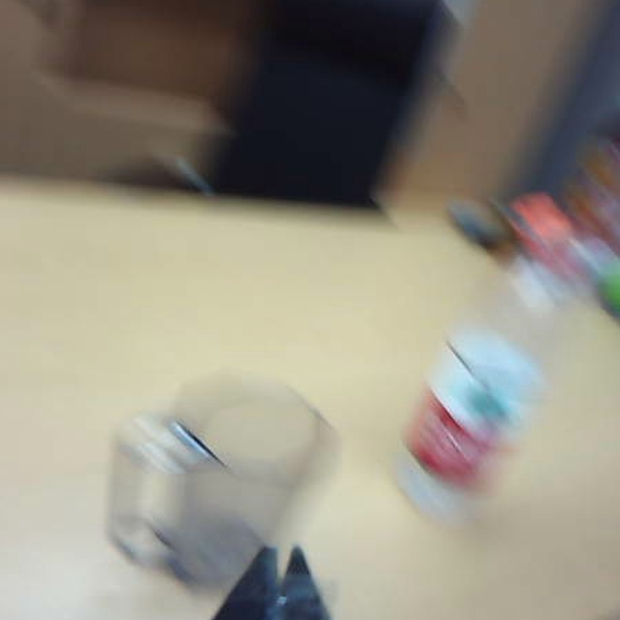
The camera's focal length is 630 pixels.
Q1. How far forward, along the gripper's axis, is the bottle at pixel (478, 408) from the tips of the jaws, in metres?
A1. about 0.290 m

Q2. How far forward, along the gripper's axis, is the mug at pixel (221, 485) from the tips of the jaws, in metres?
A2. about 0.172 m

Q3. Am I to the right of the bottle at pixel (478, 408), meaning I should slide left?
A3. no

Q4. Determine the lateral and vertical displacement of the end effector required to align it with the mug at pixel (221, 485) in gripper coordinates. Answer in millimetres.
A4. left: 53 mm, then down: 147 mm

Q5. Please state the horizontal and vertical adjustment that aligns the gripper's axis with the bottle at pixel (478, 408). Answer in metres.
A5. right: 0.101 m, then down: 0.187 m

